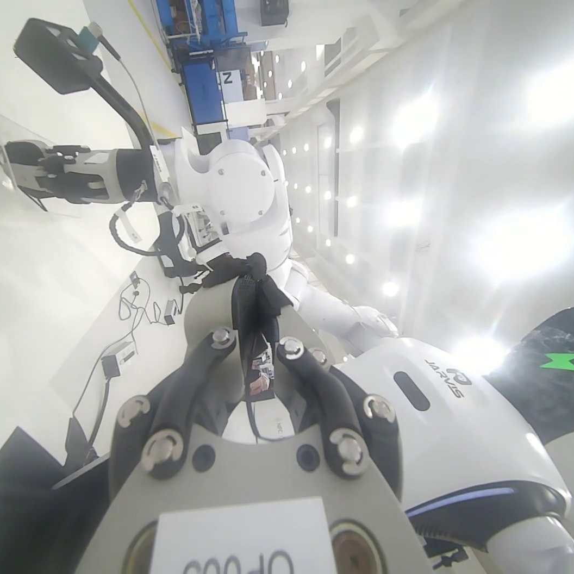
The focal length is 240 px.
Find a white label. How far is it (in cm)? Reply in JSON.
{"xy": [284, 537], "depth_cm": 4.8}
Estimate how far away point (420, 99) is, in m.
3.819
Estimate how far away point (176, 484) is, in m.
0.057
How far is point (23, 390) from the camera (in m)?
0.255
